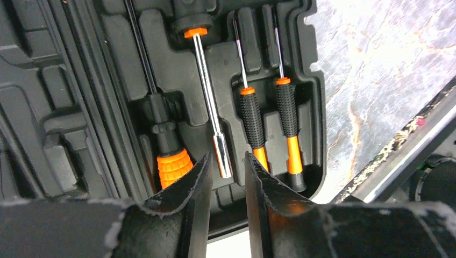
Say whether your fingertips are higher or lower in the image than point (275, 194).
higher
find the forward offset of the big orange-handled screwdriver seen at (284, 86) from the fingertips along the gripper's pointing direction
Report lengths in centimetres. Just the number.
5.4
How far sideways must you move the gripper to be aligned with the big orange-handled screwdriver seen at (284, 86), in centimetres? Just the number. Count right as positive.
4.1
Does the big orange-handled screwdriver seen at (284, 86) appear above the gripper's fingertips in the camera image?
yes
